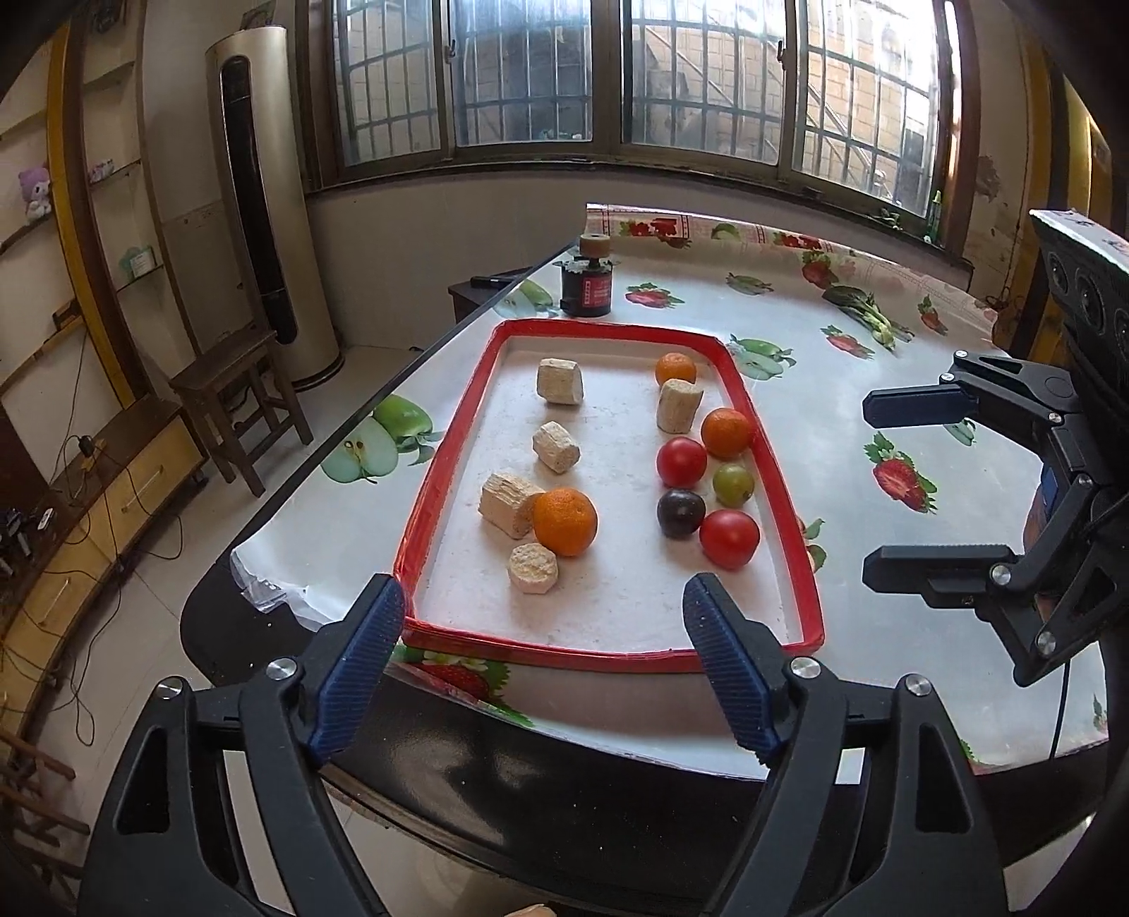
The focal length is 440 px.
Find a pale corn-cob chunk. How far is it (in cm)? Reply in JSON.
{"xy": [509, 505], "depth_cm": 22.9}
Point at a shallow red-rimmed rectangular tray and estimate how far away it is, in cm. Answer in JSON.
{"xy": [452, 452], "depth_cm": 27.0}
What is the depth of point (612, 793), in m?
0.135
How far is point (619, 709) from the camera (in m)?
0.168
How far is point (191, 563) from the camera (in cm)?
105.1
